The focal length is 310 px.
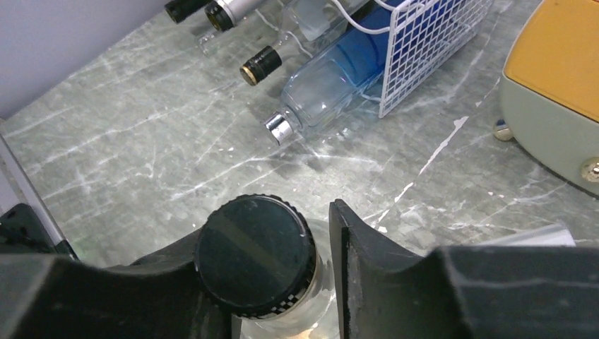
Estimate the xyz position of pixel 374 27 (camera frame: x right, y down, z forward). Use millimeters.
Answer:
(78, -159, 345)

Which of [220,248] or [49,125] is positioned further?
[49,125]

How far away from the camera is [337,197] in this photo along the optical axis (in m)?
0.342

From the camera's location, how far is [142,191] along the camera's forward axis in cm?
37.5

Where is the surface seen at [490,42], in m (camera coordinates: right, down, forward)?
(0.252, -0.170, 0.412)

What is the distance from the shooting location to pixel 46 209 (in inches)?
15.02

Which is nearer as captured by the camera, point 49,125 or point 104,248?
point 104,248

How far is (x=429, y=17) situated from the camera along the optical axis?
28.9 centimetres

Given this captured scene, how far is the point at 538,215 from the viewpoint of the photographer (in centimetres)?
30.8

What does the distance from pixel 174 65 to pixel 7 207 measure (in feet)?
0.933

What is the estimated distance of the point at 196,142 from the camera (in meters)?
0.397

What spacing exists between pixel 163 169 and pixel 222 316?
13.03 inches

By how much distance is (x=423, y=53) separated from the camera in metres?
0.336

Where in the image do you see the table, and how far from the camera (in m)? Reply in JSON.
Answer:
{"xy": [141, 162], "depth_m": 0.394}

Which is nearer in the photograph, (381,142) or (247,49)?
(381,142)

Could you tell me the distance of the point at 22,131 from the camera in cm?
44.5

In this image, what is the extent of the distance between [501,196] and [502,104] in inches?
3.80

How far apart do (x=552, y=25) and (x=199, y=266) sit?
28.2 centimetres

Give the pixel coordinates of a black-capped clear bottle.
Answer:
[254, 258]
